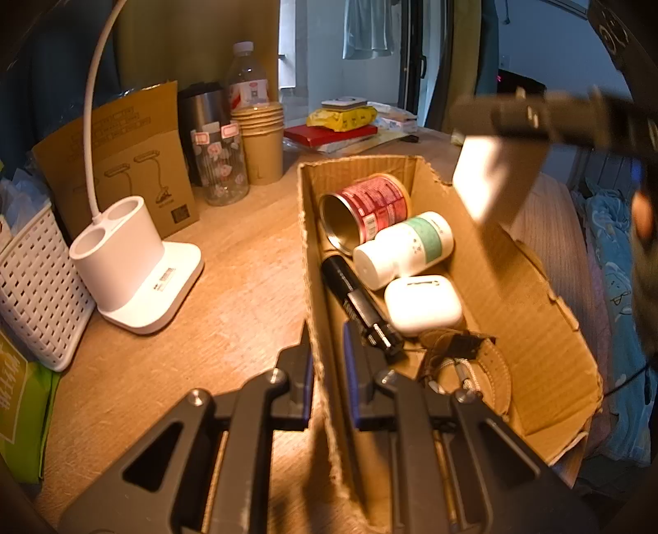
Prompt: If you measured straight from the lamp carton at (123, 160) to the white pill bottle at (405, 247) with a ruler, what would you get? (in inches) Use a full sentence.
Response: The real-world distance between the lamp carton at (123, 160) and the white pill bottle at (405, 247) is approximately 10.8in.

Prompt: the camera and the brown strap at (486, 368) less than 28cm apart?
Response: Yes.

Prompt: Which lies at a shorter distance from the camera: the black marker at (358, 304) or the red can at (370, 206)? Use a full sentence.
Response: Between the black marker at (358, 304) and the red can at (370, 206), the one that comes first in depth is the black marker.

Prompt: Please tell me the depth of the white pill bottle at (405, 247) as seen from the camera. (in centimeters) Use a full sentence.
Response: From the viewpoint of this photo, the white pill bottle at (405, 247) is 17.2cm away.

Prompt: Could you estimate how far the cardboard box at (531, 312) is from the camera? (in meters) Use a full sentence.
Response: The distance from the camera to the cardboard box at (531, 312) is 0.111m.

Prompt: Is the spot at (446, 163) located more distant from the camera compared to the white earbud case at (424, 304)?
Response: Yes.

